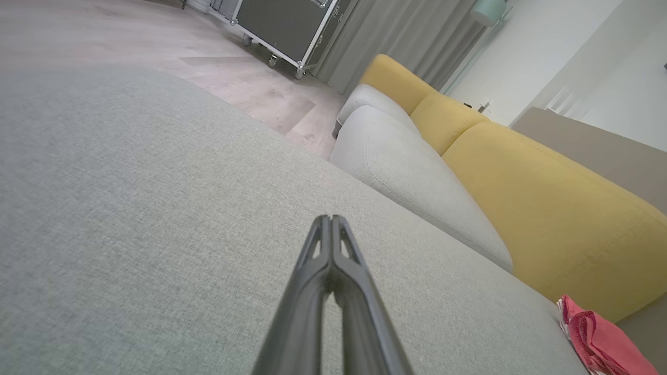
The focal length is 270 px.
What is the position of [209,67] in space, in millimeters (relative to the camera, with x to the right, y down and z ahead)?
(-735, -713, 1598)

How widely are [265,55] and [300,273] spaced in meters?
3.037

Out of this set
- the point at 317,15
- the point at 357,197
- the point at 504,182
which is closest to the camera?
the point at 357,197

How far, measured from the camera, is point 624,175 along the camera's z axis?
97.5cm

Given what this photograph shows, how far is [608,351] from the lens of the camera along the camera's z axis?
37.4 cm

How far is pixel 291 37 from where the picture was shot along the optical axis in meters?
2.339

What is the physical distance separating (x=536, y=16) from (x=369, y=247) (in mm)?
2941

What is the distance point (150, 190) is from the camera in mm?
199

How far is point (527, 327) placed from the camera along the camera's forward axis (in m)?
0.351

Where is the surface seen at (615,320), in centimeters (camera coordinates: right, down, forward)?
(80.7, 37.8, 71.3)

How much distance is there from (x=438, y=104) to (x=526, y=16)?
48.54 inches

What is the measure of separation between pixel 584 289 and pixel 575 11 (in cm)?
206.2

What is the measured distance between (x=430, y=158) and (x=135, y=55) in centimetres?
137.7

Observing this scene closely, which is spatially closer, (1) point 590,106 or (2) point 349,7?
(1) point 590,106

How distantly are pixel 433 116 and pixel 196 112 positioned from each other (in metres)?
2.090

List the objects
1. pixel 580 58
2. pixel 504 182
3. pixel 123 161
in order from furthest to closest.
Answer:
pixel 580 58
pixel 504 182
pixel 123 161

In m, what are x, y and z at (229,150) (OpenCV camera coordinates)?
(-0.116, -0.042, 0.301)

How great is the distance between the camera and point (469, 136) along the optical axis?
1.519 metres

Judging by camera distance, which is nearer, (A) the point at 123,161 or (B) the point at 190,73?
(A) the point at 123,161

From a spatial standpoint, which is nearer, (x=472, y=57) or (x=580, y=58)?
(x=580, y=58)

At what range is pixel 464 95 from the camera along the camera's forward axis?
268.5 cm

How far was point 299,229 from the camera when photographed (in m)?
0.253

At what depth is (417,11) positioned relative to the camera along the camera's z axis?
3.115 meters
